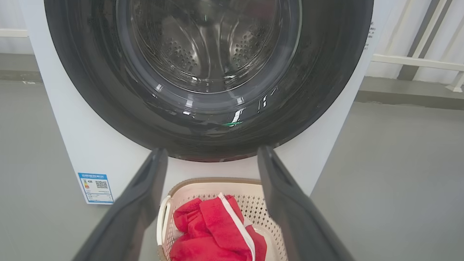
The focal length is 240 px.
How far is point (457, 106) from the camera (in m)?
1.412
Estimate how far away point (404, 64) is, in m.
1.480
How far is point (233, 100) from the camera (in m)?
0.489
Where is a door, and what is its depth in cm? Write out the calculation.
Pixel: (327, 59)
Opposite edges: (58, 55), (360, 55)
Size in the image = 360 - 58 = 302 px
Real size ≈ 49.3 cm
Depth = focal length × real size / size in the image = 240 × 49.3 / 302 = 39.2 cm
